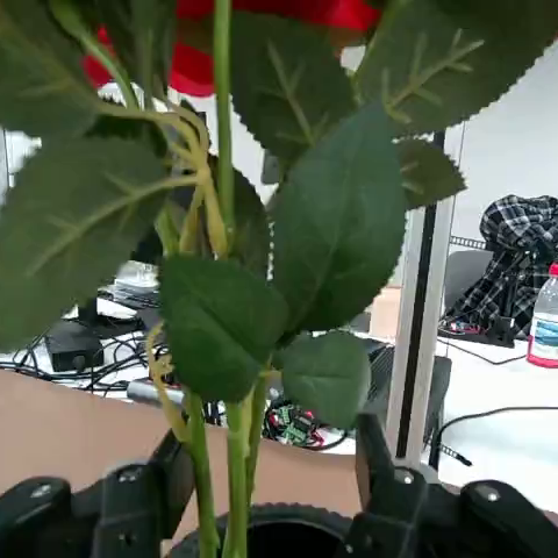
> Please estimate the fingertips' distance from the green stems at column 237, row 465.
1.3 inches in a straight line.
